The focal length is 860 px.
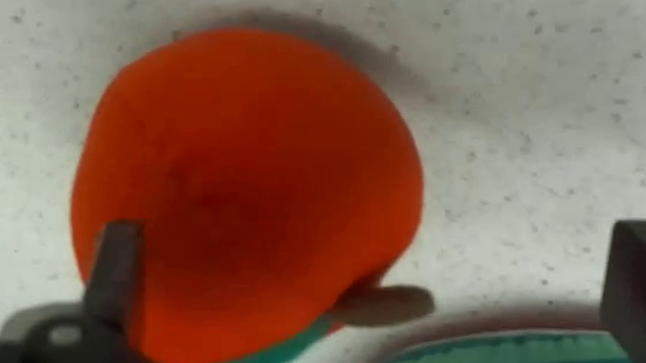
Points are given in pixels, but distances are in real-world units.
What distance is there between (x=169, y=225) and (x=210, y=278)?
0.014 m

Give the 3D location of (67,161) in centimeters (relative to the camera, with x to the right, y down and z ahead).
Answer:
(-8.0, -0.6, 26.0)

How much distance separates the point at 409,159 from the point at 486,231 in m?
0.054

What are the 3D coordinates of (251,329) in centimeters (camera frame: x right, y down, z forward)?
(-1.6, 3.2, 18.5)

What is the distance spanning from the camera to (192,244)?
7.00 inches

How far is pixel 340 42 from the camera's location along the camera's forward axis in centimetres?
21.0

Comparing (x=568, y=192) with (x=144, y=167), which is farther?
(x=568, y=192)

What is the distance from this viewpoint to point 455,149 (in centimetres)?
22.5

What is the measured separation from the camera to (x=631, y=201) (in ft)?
0.741

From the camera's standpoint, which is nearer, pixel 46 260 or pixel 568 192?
pixel 568 192

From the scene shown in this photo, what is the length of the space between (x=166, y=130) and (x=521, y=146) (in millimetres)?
91

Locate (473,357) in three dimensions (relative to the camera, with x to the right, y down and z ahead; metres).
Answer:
(0.041, 0.049, 0.250)

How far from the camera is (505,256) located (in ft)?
0.813

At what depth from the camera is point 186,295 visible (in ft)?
0.589

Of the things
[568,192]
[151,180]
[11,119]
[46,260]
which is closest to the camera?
[151,180]

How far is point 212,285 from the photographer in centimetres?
17.9

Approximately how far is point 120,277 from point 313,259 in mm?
59

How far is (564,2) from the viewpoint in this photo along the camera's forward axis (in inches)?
7.55

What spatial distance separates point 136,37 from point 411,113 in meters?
0.074

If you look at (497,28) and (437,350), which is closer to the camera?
(497,28)

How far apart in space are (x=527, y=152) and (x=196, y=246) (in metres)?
0.090

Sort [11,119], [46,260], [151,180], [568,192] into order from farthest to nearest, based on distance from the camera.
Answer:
[46,260], [11,119], [568,192], [151,180]

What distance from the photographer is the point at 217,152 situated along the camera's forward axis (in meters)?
0.180
